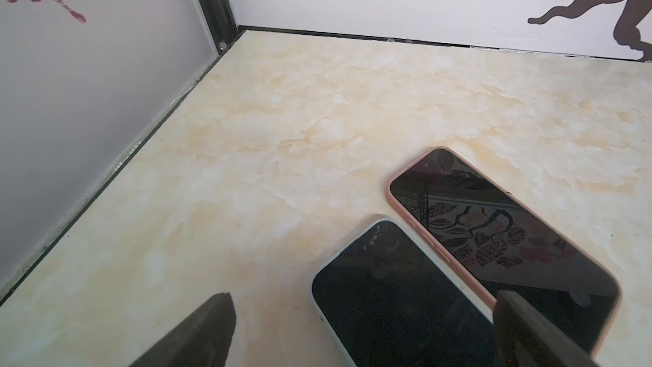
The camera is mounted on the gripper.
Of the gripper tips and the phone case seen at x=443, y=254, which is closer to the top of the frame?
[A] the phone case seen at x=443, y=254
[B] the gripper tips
[A] the phone case seen at x=443, y=254

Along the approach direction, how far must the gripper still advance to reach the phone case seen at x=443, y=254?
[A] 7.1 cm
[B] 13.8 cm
[A] 7.1 cm

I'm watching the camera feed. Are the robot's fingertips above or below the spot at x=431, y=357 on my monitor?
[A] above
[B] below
[A] above

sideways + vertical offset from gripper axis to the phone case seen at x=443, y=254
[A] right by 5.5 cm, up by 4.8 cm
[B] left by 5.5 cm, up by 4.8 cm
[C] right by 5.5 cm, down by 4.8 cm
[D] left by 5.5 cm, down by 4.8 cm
[C] right by 5.5 cm, down by 4.8 cm

